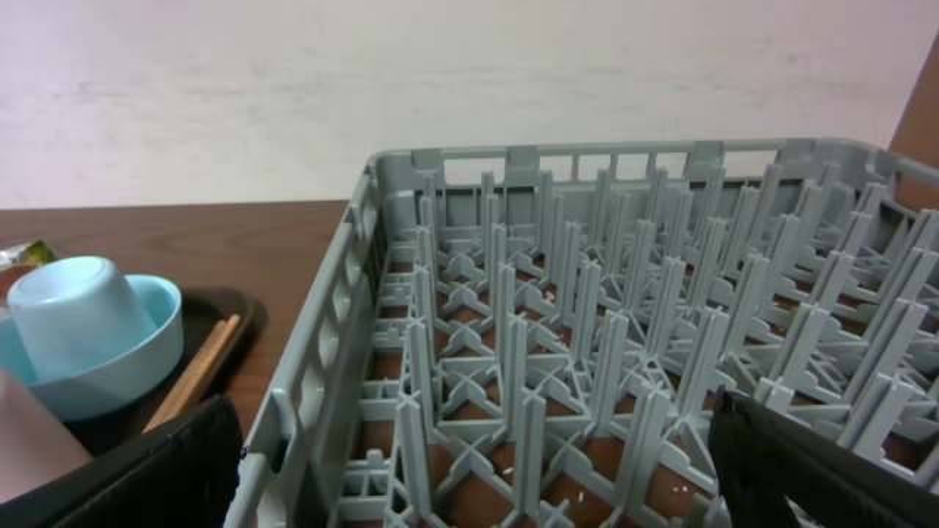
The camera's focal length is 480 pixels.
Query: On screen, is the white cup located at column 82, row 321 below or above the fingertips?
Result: above
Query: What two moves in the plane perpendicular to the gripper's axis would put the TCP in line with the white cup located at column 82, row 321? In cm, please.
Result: 23.4 left; 8.1 down
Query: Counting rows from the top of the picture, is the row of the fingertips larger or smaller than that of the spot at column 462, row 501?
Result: smaller
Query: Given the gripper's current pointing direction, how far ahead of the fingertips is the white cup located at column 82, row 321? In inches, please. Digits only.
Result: 6.8
